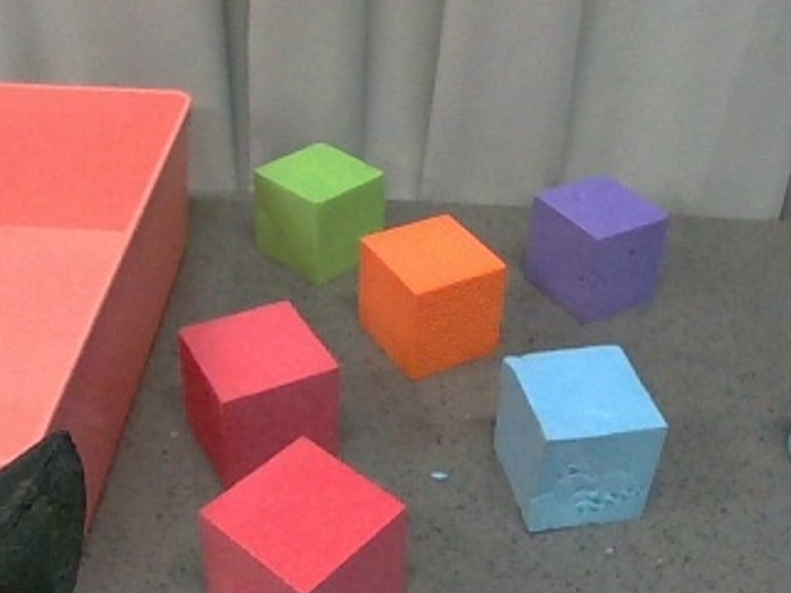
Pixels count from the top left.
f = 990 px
to reach the smooth block at (302, 542) do the jaws go right? Return JSON. -> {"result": false}
How close are the fingertips to the red cube at (263, 381), distance-wise, in centimetres? Return JSON. -> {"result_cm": 35.9}
Along the gripper's forward direction, how far do the fingertips have left to the smooth block at (302, 542), in centimetres? Return JSON. -> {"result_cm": 19.9}
